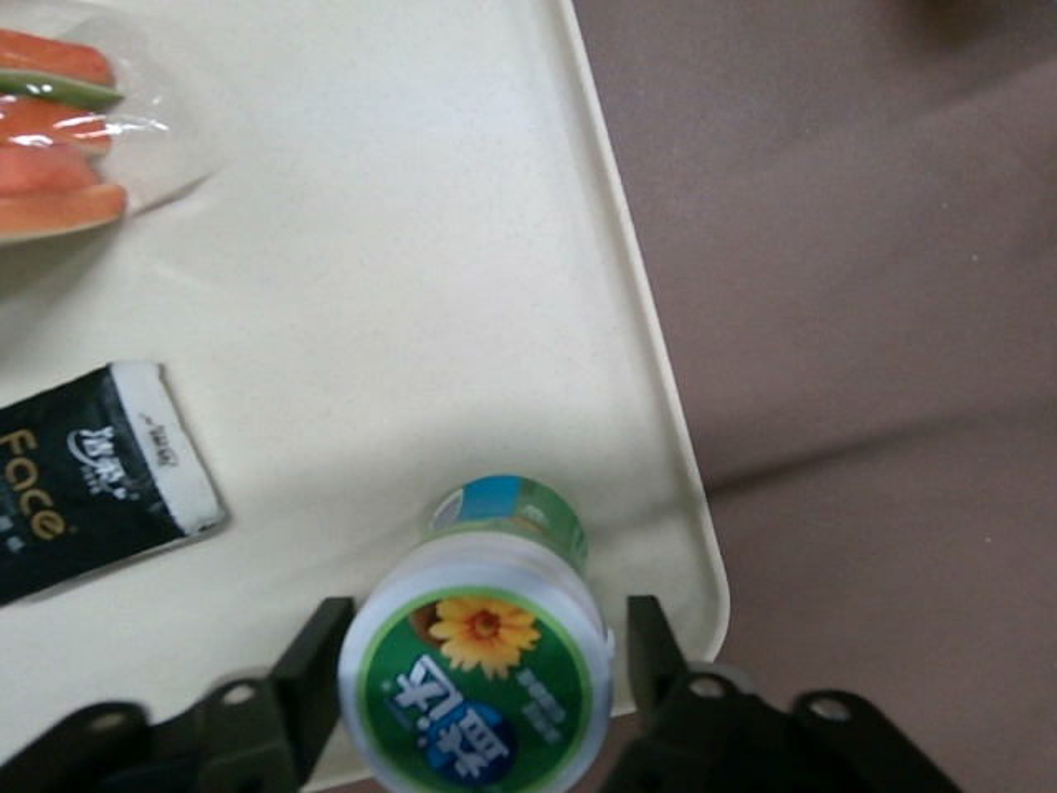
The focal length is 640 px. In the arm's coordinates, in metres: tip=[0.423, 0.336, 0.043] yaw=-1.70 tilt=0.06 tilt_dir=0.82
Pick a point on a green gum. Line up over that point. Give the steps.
Green gum: at (476, 668)
Spot straight below the gripper: (495, 616)
Error right in the picture ≈ 0.000 m
Error up in the picture ≈ 0.005 m (as if seen from straight overhead; perspective puts the point's pixel below the landing spot)
Picture right, in the arm's axes = (cos(yaw), sin(yaw)) = (cos(-1.70), sin(-1.70)) = (-0.129, -0.992)
Picture up, in the arm's axes = (-sin(yaw), cos(yaw)) = (0.992, -0.129)
Move = error right × picture right + error up × picture up = 0.000 × (-0.129, -0.992) + 0.005 × (0.992, -0.129) = (0.005, -0.001) m
New position = tip + move = (0.423, 0.336) + (0.005, -0.001) = (0.428, 0.335) m
Length of the move = √(0.005² + (-0.001)²) = 0.005 m
Lined up already (within 0.02 m)? 0.005 < 0.02, so yes
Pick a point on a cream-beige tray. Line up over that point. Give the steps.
Cream-beige tray: at (413, 246)
Spot straight below the gripper: (495, 616)
Error right in the picture ≈ -0.030 m
Error up in the picture ≈ 0.096 m
Picture right, in the arm's axes = (cos(yaw), sin(yaw)) = (cos(-1.70), sin(-1.70)) = (-0.129, -0.992)
Picture up, in the arm's axes = (-sin(yaw), cos(yaw)) = (0.992, -0.129)
Move = error right × picture right + error up × picture up = -0.030 × (-0.129, -0.992) + 0.096 × (0.992, -0.129) = (0.099, 0.017) m
New position = tip + move = (0.423, 0.336) + (0.099, 0.017) = (0.522, 0.353) m
Length of the move = √(0.099² + 0.017²) = 0.100 m
Lined up already (within 0.02 m)? 0.100 ≥ 0.02, so no
